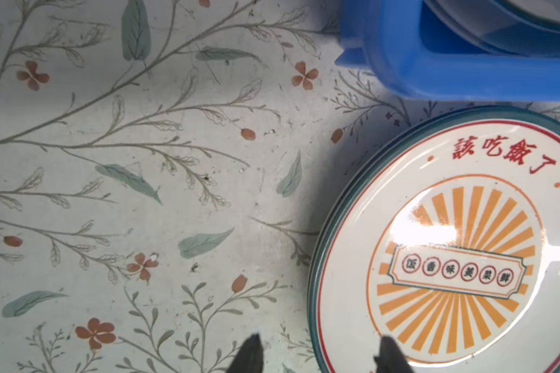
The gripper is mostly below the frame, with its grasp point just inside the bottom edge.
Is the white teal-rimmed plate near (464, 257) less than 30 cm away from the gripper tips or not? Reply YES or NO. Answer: YES
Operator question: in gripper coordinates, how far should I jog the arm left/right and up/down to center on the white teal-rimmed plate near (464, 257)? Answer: 9.9 cm to the right and 6.6 cm down
